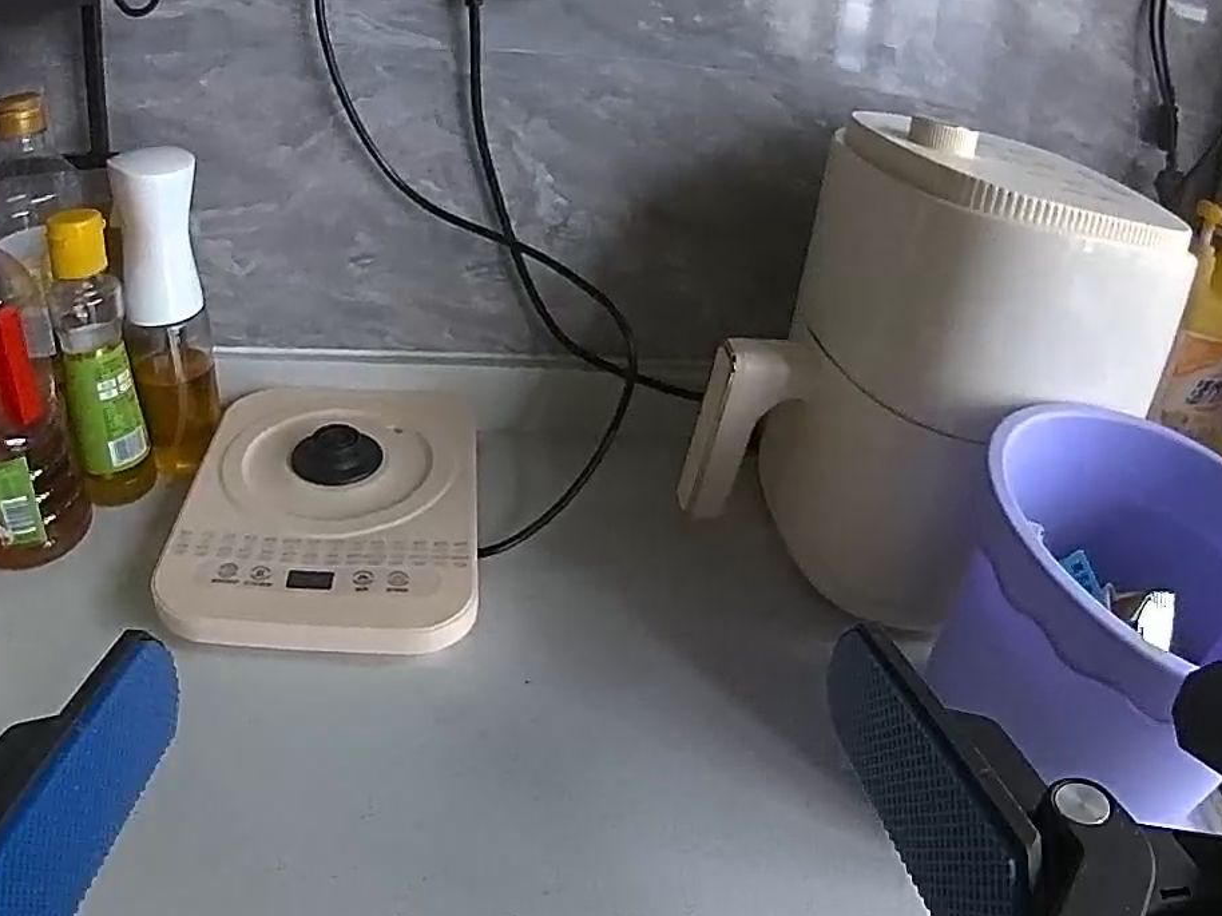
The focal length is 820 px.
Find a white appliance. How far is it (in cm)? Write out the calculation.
Position in the image: (324, 530)
Edge pixels: (179, 515), (476, 526)
Span in pixels = √((476 - 179)² + (526 - 515)²) = 297 px
True span ≈ 17.1 cm
Depth = focal length × true span / span in pixels = 820 × 17.1 / 297 = 47.2 cm
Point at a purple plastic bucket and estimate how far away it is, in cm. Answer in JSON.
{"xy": [1036, 657], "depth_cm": 23.4}
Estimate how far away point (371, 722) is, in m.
0.365
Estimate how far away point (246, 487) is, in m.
0.472
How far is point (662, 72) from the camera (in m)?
0.481
